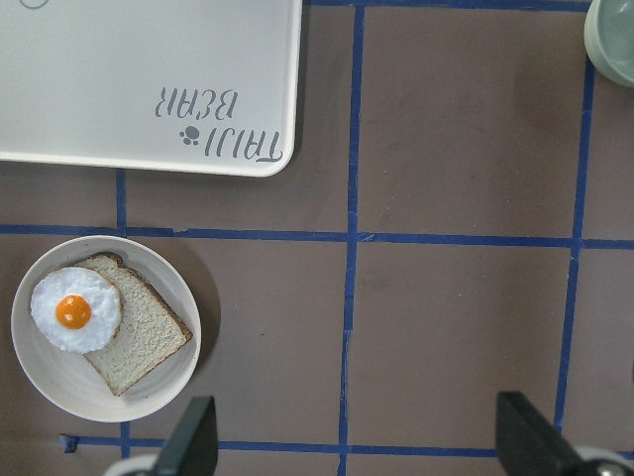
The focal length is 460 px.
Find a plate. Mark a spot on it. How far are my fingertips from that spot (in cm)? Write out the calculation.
Where the fingertips would meet: pixel (353, 407), depth ≈ 16.0 cm
Plate: pixel (62, 376), depth ≈ 49.8 cm
Ahead = object depth − fingertip depth = 49.8 − 16.0 = 33.8 cm
Right of the fingertips ≈ -29.5 cm
Down from the fingertips ≈ 9.4 cm
Distance = √(ahead² + right² + down²) = √(33.8² + (-29.5)² + 9.4²) = 45.8 cm
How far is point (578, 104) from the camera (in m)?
0.470
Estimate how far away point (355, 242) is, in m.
0.489
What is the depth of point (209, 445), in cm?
13.7
